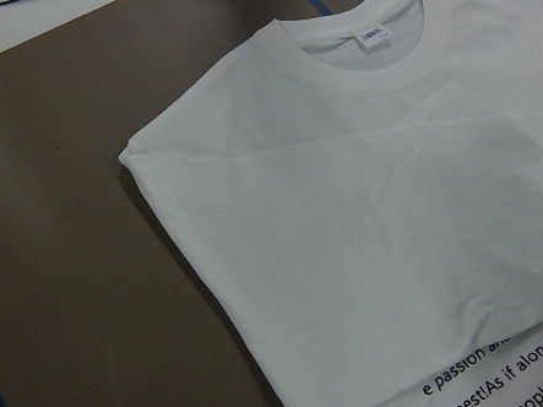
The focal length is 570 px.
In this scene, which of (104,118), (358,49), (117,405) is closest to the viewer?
(117,405)

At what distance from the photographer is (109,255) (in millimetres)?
425

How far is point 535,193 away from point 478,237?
0.066 m

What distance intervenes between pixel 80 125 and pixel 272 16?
20.6 centimetres

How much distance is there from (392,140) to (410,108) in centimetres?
3.8

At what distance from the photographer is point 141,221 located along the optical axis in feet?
1.437

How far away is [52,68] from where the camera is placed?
496mm

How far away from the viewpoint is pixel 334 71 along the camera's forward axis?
51.0cm

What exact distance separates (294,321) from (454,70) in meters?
0.277

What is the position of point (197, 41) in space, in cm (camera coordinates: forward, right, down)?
(51.7, -6.7, -14.9)

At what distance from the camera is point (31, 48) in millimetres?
504

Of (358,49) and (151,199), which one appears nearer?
(151,199)

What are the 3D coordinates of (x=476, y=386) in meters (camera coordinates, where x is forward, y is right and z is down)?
(0.397, 0.141, 0.126)

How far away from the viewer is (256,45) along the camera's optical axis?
0.518m

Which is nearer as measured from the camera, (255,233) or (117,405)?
(117,405)

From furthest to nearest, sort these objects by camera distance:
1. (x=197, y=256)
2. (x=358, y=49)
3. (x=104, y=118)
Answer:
(x=358, y=49) > (x=104, y=118) > (x=197, y=256)

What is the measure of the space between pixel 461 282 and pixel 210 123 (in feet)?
0.777

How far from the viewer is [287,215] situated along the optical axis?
1.465 feet

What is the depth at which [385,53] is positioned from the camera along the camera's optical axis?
0.523m

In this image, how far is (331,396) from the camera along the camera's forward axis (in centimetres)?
38.8

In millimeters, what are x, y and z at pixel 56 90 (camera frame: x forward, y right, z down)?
(486, -184, -97)

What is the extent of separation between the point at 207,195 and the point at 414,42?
0.248 m

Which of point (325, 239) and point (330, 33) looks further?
point (330, 33)
